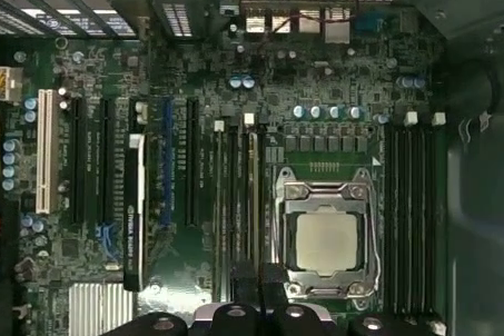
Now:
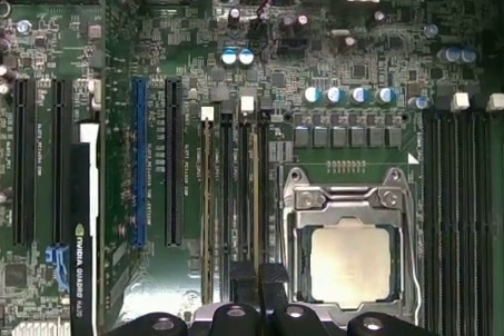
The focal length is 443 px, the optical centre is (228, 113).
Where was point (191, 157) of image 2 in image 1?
[206, 158]
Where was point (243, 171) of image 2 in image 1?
[245, 170]
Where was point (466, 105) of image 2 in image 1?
[415, 121]
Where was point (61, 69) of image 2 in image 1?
[106, 90]
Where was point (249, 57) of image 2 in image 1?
[251, 82]
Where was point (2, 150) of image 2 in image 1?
[60, 151]
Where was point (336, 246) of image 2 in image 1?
[315, 227]
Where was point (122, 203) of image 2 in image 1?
[157, 192]
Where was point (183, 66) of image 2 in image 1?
[199, 88]
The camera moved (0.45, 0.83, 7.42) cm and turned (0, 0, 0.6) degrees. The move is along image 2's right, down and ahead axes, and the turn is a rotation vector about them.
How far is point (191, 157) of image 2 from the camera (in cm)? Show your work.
Match in image 1: (206, 158)
Lens distortion: small
With the camera's turn undone = (206, 158) rotated by (0, 0, -0.6) degrees = (206, 158)
Parallax in x = 206 - 191 = 15 px
Pixels from centre = 206 - 228 = -22 px
Depth = (focal length * move right - pixels from centre * move ahead) / parallax = (443 * 0.45 - (-22) * 7.42) / 15 = (199.35 - (-163.24)) / 15 = 362.59 / 15 = 24.2 cm
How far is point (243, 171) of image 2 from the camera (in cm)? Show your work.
Match in image 1: (245, 170)
Lens distortion: small
With the camera's turn undone = (245, 170) rotated by (0, 0, -0.6) degrees = (246, 170)
Parallax in x = 246 - 243 = 3 px, too small to triangulate
Depth by eye: about 24.3 cm
